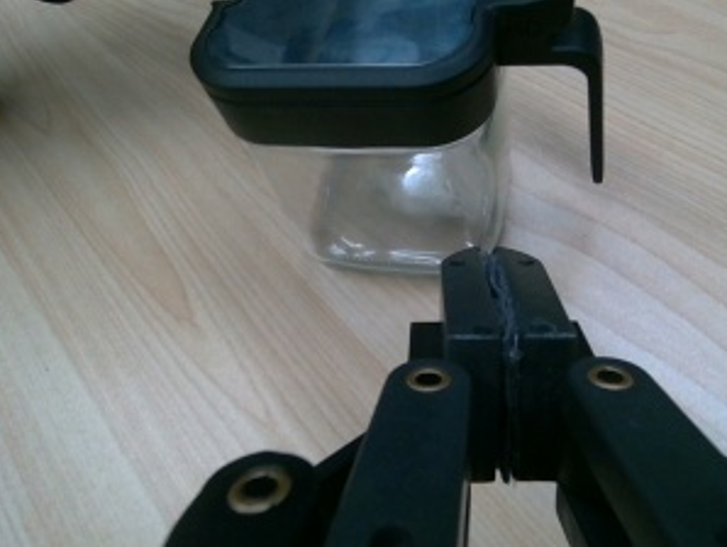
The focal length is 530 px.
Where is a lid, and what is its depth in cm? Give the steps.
Pixel: (352, 52)
Opposite edges: (196, 70), (601, 70)
Size in pixels = 601 - 196 = 405 px
Actual size ≈ 9.9 cm
Distance from the camera = focal length × actual size / size in pixels = 530 × 9.9 / 405 = 13.0 cm
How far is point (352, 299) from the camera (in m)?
0.187
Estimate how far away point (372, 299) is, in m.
0.186
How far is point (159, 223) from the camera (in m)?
0.215
